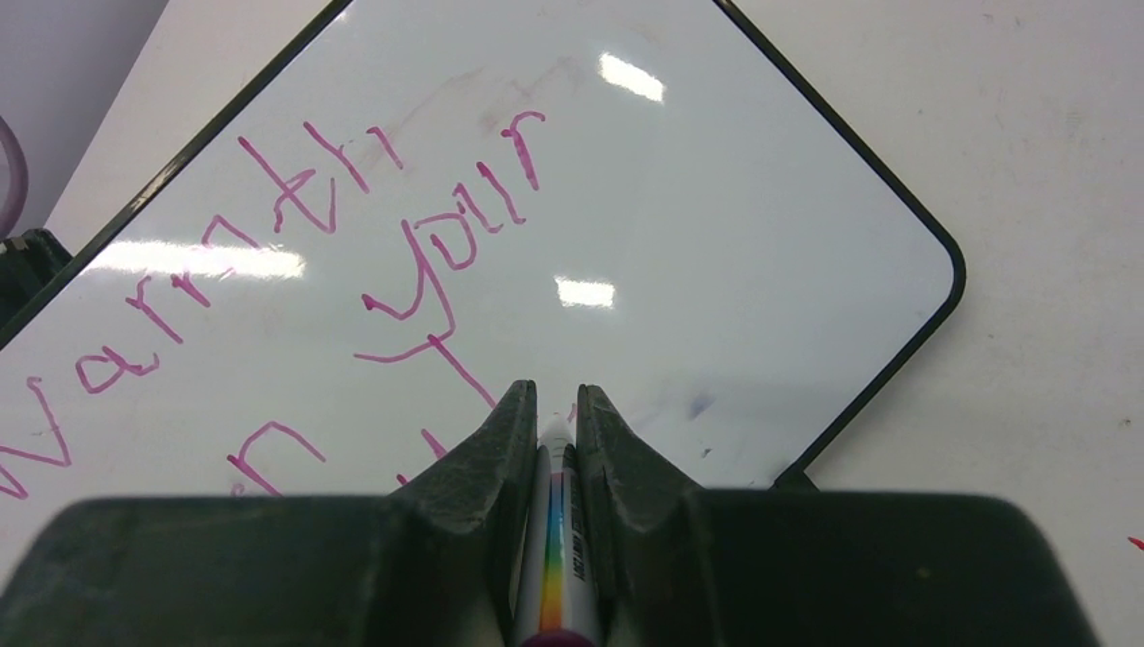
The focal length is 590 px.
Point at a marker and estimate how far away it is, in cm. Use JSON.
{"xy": [557, 620], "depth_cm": 6.8}
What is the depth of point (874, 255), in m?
0.272
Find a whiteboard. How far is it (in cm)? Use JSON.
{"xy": [545, 192], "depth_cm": 25.9}
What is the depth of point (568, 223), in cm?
26.0
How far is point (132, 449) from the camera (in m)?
0.250
